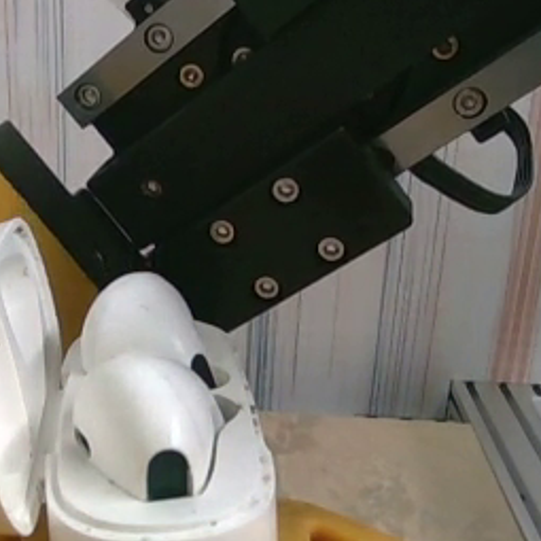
Prompt: From this photo, how wide is the white stemmed earbud located at (145, 416)?
Response: 0.5 inches.

Prompt: What's the distance from my viewpoint to the white stemmed earbud located at (145, 416)?
Response: 2.8 inches.

